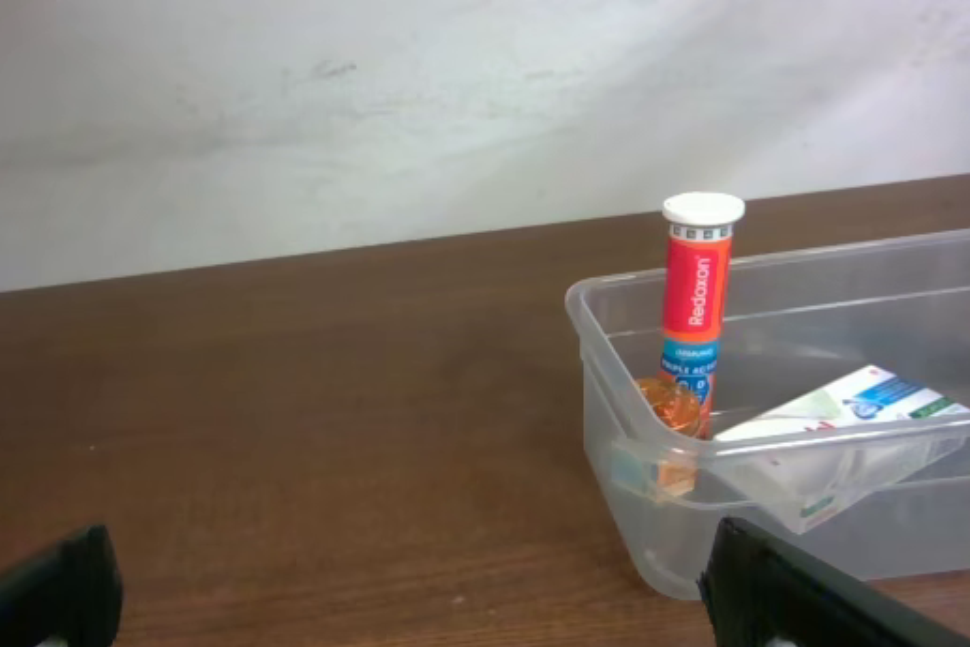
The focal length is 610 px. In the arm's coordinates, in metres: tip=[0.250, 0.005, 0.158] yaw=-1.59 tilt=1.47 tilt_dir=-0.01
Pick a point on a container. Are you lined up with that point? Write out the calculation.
Container: pixel (897, 302)
Where the gripper would land, going straight down: below the image
Error right in the image ≈ 0.252 m
Error up in the image ≈ 0.228 m
Image right, in the arm's axes = (cos(yaw), sin(yaw)) = (cos(-1.59), sin(-1.59)) = (-0.019, -1.000)
Image up, in the arm's axes = (-sin(yaw), cos(yaw)) = (1.000, -0.019)
Move = error right × image right + error up × image up = 0.252 × (-0.019, -1.000) + 0.228 × (1.000, -0.019) = (0.223, -0.256) m
Goal = tip + move = (0.250, 0.005) + (0.223, -0.256) = (0.473, -0.251) m
Length of the move = √(0.223² + (-0.256)²) = 0.340 m
Lined up (within 0.02 m)? 0.340 ≥ 0.02, so no
